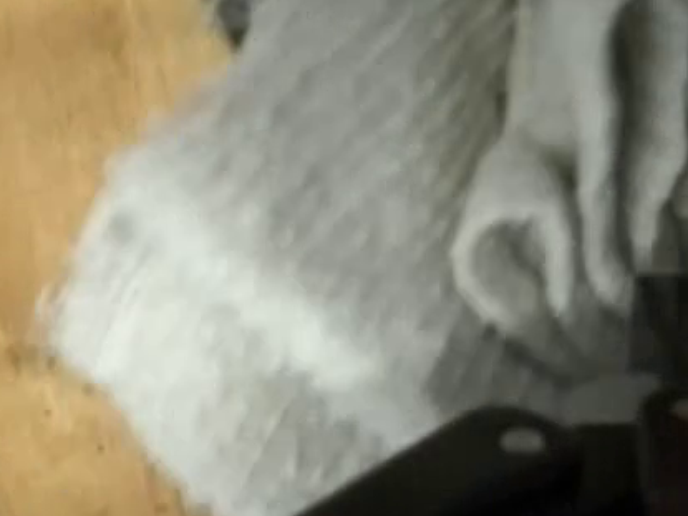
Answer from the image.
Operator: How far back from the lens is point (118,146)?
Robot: 349 millimeters
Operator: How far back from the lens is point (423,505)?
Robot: 110 millimeters
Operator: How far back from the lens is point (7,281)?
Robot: 365 millimeters
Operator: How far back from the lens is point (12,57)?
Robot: 351 millimeters
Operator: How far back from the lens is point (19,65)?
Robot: 351 millimeters
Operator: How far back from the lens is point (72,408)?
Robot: 368 millimeters
